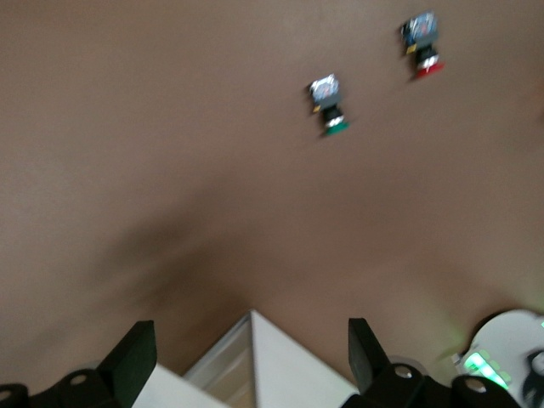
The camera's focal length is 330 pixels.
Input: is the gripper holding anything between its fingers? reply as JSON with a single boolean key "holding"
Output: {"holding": false}
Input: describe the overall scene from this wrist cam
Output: A brown surface has two small parts lying on it near the top, one with a red end and one with a green end. At the bottom there's a corner of something white with raised walls, between two black gripper fingers. A rounded white device with glowing green lights is at the lower right.
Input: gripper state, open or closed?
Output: Open, fingers apart
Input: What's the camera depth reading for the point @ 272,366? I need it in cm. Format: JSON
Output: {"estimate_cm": 46.9}
